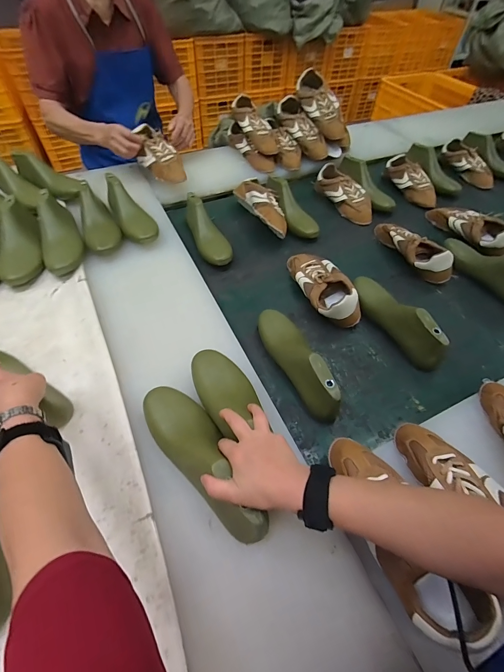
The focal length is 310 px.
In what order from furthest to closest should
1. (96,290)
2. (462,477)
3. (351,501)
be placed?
(96,290) > (462,477) > (351,501)

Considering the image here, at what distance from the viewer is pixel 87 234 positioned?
2.376ft

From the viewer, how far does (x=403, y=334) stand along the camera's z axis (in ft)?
2.114

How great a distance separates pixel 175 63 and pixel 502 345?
52.85 inches

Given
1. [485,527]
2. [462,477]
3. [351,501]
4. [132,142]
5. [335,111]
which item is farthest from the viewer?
[335,111]

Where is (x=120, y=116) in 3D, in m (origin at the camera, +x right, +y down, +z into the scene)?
(-0.466, -0.779, 1.094)

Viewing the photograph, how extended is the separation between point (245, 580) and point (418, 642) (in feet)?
0.692

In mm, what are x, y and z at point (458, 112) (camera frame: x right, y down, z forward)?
(785, -849, 1171)

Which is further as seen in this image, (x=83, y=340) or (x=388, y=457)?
(x=83, y=340)

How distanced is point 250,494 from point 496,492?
0.340m

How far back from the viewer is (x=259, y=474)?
343mm

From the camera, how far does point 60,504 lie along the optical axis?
27.8cm

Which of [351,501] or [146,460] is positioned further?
[146,460]

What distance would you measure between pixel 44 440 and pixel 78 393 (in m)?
0.208

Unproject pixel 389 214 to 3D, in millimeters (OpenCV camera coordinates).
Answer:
(475, -418, 1064)

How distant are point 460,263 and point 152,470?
898mm

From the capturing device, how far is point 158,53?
1049 mm

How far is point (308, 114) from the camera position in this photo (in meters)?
1.038

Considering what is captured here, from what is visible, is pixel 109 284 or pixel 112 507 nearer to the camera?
pixel 112 507

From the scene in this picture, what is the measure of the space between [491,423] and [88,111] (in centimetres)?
140.6

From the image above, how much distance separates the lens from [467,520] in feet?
0.818

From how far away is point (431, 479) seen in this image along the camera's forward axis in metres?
0.425

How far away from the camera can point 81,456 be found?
1.540ft
